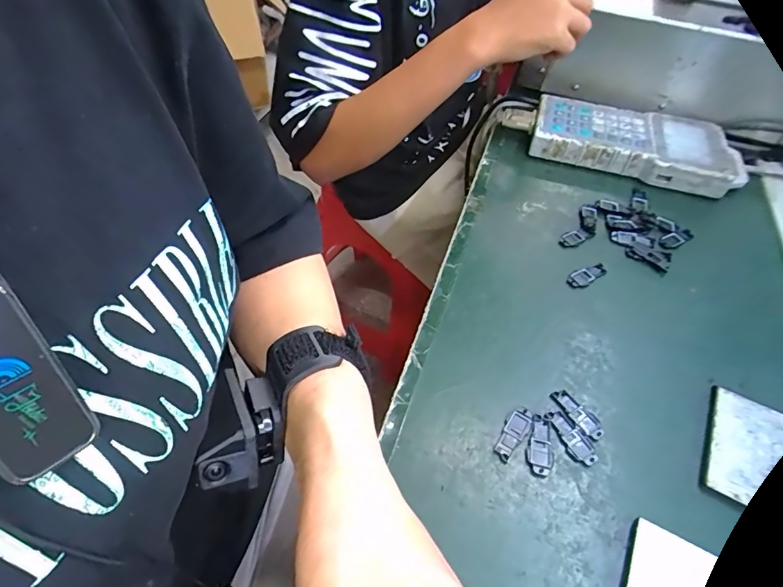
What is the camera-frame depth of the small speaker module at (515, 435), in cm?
30.3
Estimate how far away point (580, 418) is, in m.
0.311
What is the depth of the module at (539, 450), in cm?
29.8
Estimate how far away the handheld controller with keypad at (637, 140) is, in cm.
50.9
